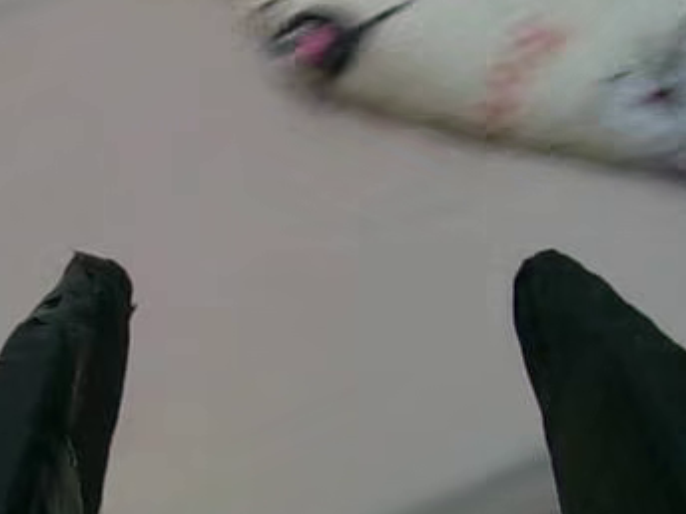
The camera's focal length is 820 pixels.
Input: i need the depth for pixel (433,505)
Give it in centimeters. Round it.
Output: About 49 centimeters.
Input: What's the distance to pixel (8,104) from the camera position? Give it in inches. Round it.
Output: It's about 33 inches away.
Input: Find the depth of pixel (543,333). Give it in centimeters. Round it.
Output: Looks like 10 centimeters.
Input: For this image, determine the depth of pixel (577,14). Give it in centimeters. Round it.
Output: Somewhere near 63 centimeters.
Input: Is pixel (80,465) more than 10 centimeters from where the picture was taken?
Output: No.
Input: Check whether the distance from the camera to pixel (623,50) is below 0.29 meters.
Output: No.
